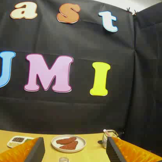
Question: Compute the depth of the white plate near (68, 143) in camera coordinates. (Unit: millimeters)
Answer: 633 millimeters.

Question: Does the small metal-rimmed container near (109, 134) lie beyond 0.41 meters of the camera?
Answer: Yes.

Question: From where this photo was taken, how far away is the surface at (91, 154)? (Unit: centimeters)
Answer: 53.3 centimeters.

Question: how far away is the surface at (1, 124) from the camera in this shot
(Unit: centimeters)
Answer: 77.8 centimeters.

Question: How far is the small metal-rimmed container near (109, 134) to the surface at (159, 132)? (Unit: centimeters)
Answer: 48.4 centimeters.

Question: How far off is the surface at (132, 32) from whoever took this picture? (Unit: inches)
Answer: 44.5 inches.

